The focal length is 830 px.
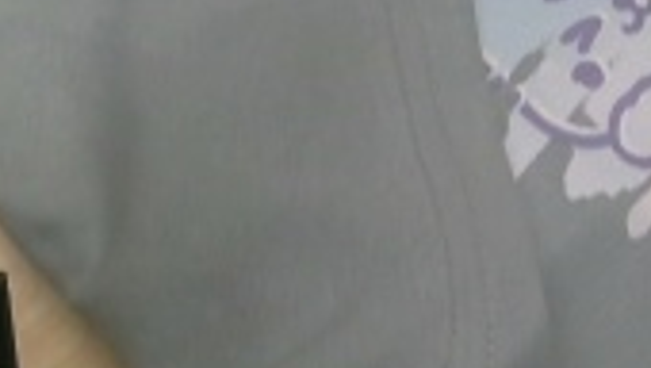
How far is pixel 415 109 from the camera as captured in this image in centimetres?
15.5

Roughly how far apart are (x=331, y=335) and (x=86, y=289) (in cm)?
4.2

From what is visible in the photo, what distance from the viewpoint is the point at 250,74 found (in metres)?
0.15

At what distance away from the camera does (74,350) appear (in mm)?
137

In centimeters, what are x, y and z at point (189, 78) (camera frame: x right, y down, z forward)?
(-2.5, -1.9, 15.3)

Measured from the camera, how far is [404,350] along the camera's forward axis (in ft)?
0.45

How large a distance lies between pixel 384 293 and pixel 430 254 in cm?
1.1

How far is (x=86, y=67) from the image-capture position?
155mm

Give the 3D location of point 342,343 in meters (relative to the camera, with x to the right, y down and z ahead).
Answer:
(0.003, 0.026, 0.135)

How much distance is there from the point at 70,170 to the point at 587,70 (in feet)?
0.32

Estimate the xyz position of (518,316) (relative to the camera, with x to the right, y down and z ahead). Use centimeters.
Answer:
(3.3, 2.3, 14.2)

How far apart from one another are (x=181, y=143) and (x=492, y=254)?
0.06 metres

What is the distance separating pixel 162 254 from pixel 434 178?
0.05 m

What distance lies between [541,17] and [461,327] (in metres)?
0.06

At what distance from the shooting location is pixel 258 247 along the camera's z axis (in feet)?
0.46

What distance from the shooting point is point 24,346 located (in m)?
0.14

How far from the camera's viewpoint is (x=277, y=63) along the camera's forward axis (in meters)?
0.16

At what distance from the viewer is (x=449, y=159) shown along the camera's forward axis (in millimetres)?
152
